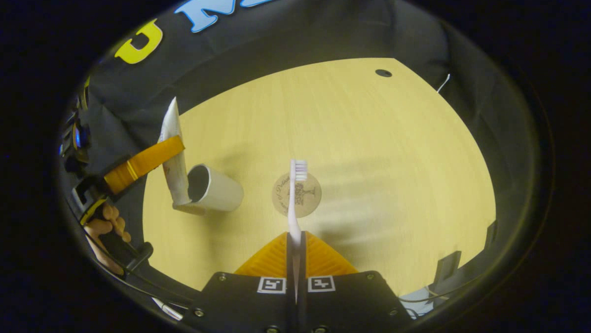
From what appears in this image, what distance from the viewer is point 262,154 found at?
0.341 m

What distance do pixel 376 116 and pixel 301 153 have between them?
188 millimetres

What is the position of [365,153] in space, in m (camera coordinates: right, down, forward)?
(0.130, -0.030, 0.282)

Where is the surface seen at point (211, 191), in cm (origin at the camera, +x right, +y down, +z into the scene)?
(-12.9, 4.1, 22.4)

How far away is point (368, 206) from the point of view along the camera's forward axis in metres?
0.243

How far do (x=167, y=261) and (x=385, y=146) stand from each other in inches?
26.41

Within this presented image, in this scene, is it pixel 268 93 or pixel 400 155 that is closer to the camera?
pixel 400 155

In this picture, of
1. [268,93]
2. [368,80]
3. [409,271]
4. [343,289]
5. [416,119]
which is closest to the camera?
[343,289]

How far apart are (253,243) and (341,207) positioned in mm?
175

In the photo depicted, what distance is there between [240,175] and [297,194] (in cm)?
13.6

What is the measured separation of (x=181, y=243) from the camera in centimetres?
29.9

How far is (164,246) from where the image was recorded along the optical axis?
31.4cm

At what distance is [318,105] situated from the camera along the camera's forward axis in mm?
360

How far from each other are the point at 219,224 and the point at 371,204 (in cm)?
30.1

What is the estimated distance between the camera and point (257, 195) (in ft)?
0.990

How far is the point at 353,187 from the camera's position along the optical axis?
26.3 cm

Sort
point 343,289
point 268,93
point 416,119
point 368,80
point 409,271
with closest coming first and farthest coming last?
point 343,289, point 409,271, point 416,119, point 368,80, point 268,93

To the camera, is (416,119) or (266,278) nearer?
(266,278)

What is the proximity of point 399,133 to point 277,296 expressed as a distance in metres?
0.350

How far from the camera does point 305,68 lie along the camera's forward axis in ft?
1.485

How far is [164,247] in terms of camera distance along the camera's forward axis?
31.4cm

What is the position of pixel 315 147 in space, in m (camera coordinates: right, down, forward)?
(0.040, -0.042, 0.314)

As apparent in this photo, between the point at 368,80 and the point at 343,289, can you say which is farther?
the point at 368,80
